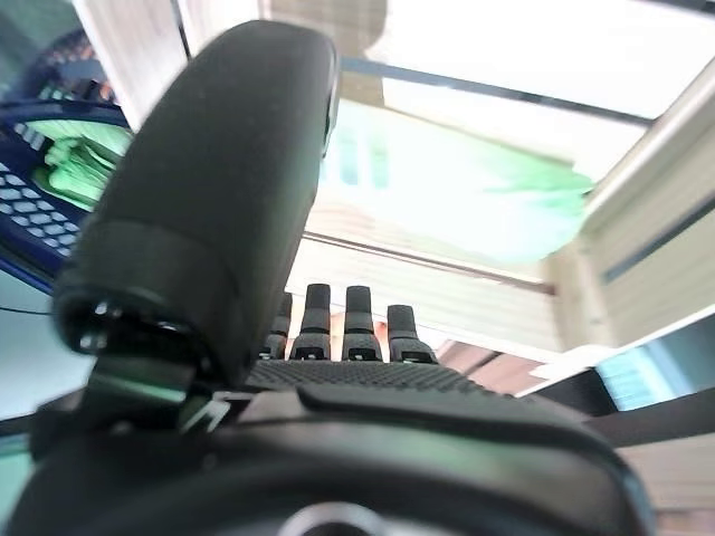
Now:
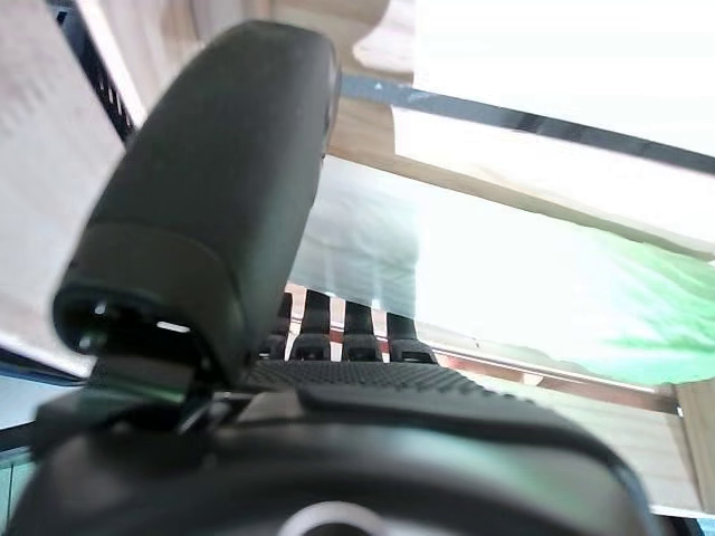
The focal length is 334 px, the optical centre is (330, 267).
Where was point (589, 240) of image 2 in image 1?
[463, 153]
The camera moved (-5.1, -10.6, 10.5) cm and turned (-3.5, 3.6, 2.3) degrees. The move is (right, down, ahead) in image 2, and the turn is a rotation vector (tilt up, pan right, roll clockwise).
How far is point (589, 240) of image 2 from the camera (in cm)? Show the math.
In image 1: (463, 153)
Lens distortion: small
With the camera's turn undone = (463, 153) rotated by (3.5, -3.6, -2.3) degrees = (437, 128)
Shift in x = 437 − 589 = -152 px
Pixels from centre = 437 − 330 = 107 px
Depth = (focal length × move right − pixels from centre × move ahead) ÷ shift = (334 × (-5.1) − 107 × 10.5) ÷ (-152) = (-1703.4 − 1123.5) ÷ (-152) = -2826.9 ÷ (-152) = 18.6 cm
